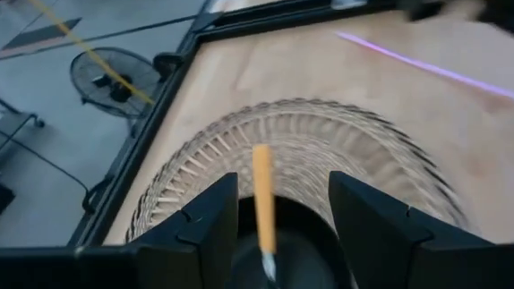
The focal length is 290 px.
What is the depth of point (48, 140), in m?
2.35
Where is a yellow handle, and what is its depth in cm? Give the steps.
Position in the image: (261, 149)
Endpoints: (261, 145), (266, 251)
Span in pixels = √((266 − 261)² + (251 − 145)²) = 106 px
True span ≈ 9.5 cm
Depth = focal length × true span / span in pixels = 290 × 9.5 / 106 = 26.0 cm
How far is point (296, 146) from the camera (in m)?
0.37
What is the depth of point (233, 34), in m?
0.59
